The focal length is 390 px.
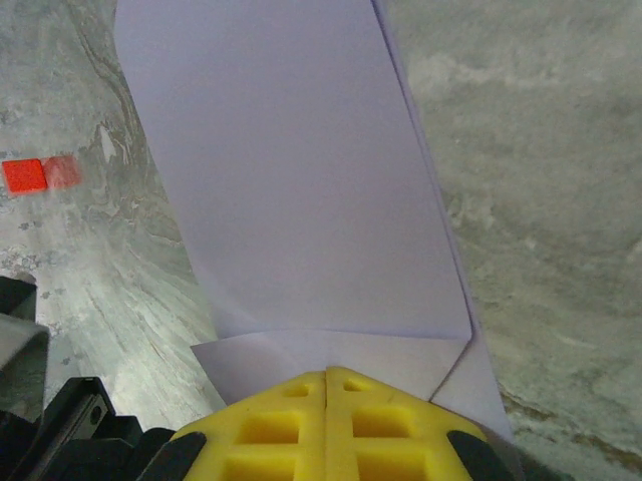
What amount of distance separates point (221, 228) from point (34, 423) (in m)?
0.073

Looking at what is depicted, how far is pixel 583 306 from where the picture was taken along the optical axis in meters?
0.050

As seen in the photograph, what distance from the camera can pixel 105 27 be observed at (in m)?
0.155

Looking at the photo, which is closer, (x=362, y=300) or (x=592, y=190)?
(x=592, y=190)

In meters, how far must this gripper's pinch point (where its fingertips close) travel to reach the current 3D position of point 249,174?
0.057

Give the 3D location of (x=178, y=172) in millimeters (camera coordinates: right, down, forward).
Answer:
(-50, -24, 135)

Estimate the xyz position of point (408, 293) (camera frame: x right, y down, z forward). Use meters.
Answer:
(0.016, 0.009, 0.071)

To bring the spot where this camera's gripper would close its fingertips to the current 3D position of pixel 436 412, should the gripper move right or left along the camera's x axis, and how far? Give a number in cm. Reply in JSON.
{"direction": "right", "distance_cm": 1.9}

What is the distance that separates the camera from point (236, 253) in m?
0.119

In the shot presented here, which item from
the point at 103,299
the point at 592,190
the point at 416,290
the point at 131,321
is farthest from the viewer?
the point at 103,299

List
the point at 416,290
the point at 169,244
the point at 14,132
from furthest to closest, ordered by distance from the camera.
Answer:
the point at 14,132 → the point at 169,244 → the point at 416,290

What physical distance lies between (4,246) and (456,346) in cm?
74.1

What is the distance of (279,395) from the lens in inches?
3.05

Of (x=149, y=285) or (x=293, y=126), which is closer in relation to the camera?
(x=293, y=126)

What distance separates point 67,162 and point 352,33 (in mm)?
289

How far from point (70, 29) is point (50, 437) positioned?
184 millimetres

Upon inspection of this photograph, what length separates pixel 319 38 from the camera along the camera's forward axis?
7.2 cm

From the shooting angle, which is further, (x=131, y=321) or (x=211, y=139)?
(x=131, y=321)

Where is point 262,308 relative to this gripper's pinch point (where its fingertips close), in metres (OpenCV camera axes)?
(-0.019, -0.016, 0.022)

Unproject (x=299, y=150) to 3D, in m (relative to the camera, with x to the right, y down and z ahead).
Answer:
(-0.005, -0.020, 0.085)

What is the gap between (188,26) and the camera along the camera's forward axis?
0.107m

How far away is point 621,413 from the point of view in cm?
4.9

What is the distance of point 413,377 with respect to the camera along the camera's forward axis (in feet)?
0.247

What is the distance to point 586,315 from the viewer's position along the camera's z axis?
50 mm

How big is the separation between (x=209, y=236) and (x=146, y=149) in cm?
5.2

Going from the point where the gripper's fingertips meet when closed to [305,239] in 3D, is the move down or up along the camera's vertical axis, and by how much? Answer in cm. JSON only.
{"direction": "up", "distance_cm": 3.6}

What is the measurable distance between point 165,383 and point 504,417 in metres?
0.209
